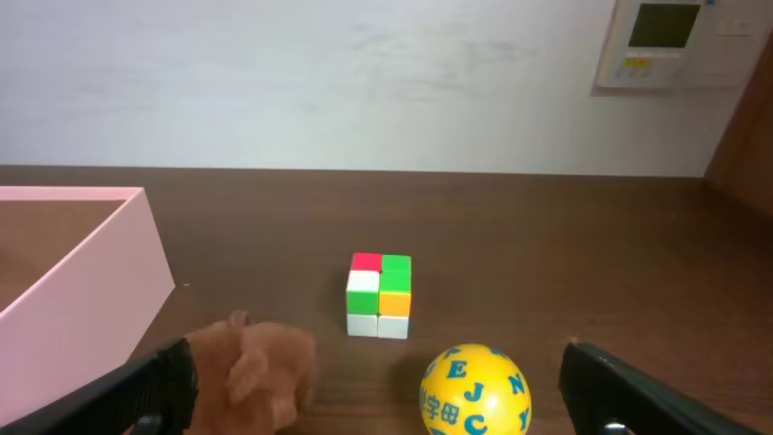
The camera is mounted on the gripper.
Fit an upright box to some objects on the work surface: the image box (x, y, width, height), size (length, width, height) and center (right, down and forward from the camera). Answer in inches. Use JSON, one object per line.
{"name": "colorful puzzle cube", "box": [347, 253, 65, 87], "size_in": [1.9, 1.6, 2.0], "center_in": [-0.2, 2.6, 12.7]}

